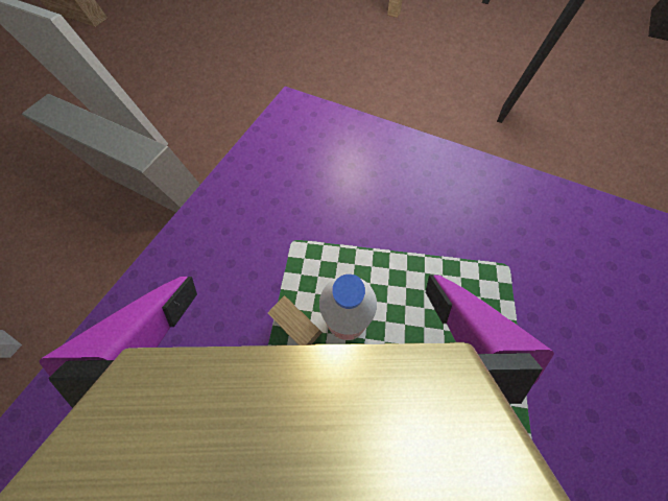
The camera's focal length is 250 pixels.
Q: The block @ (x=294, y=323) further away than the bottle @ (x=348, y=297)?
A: Yes.
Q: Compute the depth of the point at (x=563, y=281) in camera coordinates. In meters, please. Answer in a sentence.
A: The distance from the camera to the point at (x=563, y=281) is 0.431m.
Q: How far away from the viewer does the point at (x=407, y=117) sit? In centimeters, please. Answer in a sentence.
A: The depth of the point at (x=407, y=117) is 154.3cm.
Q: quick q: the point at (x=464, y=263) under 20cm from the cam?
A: No.
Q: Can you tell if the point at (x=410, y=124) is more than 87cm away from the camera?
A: Yes.
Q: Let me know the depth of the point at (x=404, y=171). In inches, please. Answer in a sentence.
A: Along the camera's viewing axis, the point at (x=404, y=171) is 21.0in out.
